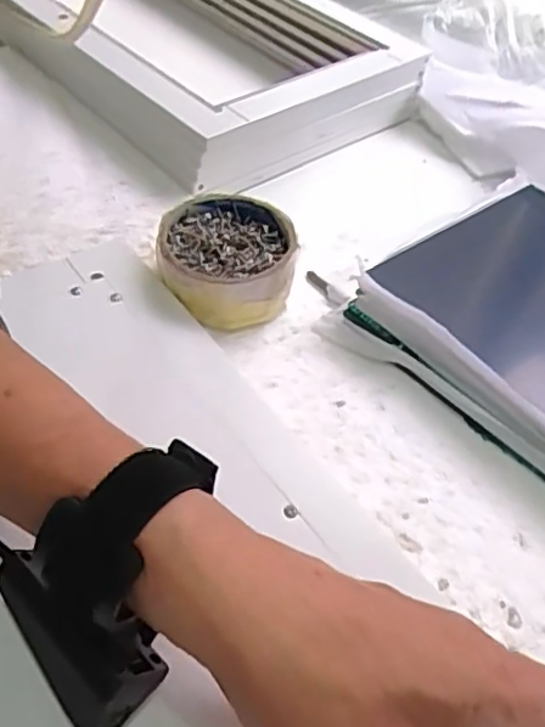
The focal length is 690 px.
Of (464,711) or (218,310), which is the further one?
(218,310)

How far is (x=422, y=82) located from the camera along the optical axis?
2.041 feet

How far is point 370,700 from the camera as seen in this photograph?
198 millimetres

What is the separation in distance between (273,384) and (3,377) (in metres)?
0.18

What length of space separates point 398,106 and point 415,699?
1.746 feet

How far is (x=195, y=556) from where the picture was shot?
21.0 cm

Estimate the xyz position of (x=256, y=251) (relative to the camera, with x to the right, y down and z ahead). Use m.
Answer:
(-0.010, -0.070, 0.424)

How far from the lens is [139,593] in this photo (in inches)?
8.42

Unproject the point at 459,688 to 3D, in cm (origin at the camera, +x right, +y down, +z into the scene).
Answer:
(5.3, 9.2, 20.3)

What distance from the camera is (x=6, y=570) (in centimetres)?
26.4

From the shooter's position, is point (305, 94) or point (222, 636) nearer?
point (222, 636)

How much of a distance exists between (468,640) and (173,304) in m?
0.25

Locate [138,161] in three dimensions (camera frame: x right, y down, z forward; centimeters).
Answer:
(-10.3, -15.5, 51.8)

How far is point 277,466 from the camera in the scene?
0.34 meters

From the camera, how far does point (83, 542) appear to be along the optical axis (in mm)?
220

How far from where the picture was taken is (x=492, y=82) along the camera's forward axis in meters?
0.62

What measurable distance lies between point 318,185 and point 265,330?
23.2 centimetres

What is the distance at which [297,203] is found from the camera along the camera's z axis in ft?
1.95

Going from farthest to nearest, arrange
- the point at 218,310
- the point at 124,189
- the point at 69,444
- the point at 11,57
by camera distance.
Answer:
the point at 11,57, the point at 124,189, the point at 218,310, the point at 69,444

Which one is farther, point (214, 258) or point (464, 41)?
point (464, 41)

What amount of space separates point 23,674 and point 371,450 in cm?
19.7

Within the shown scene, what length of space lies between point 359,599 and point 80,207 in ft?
1.19

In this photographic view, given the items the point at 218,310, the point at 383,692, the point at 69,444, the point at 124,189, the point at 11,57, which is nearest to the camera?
the point at 383,692
